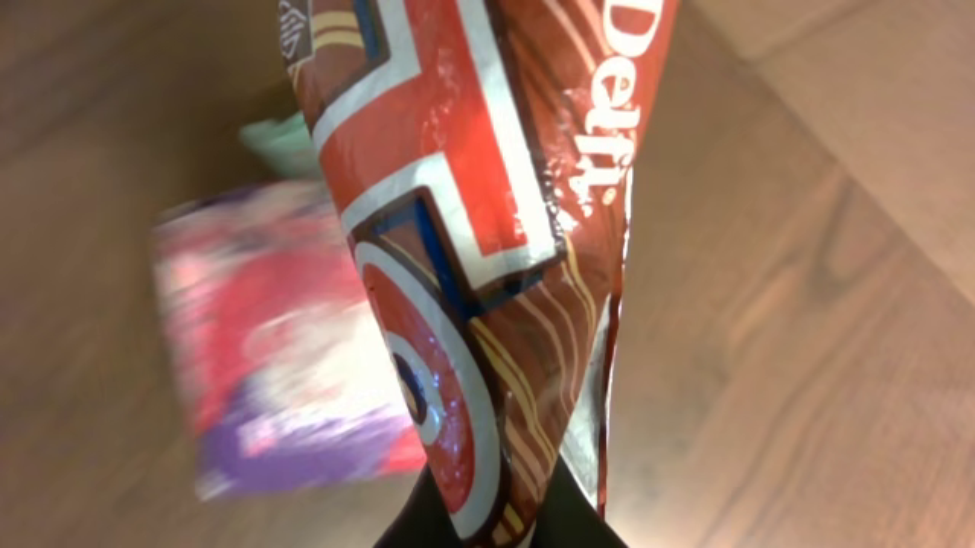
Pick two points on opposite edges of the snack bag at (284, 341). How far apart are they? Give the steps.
Actual size ≈ 12.3 cm
Edge pixels: (254, 189), (313, 485)
Apparent size = √((313 - 254)² + (485 - 189)²) = 302 px
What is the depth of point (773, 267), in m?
0.340
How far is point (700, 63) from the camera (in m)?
0.330
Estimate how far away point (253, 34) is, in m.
0.253
